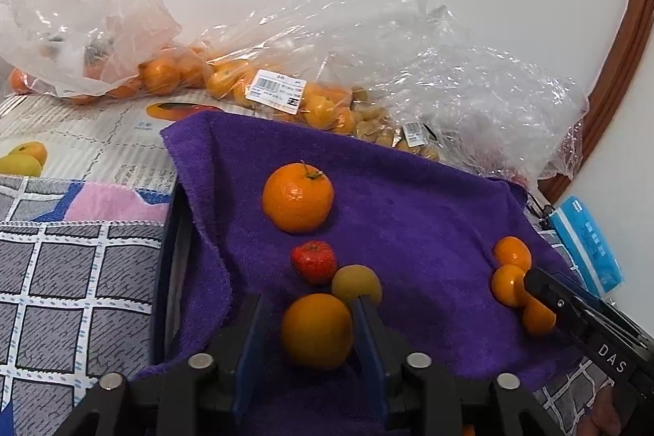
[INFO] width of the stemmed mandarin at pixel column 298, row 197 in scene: 4.1 cm
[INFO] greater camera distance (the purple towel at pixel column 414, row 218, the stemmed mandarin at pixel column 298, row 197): the purple towel
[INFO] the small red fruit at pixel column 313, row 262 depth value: 15.2 cm
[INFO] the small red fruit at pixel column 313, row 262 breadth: 2.1 cm
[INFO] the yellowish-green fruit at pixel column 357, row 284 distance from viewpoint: 14.9 cm
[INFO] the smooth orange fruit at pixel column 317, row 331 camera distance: 11.2 cm
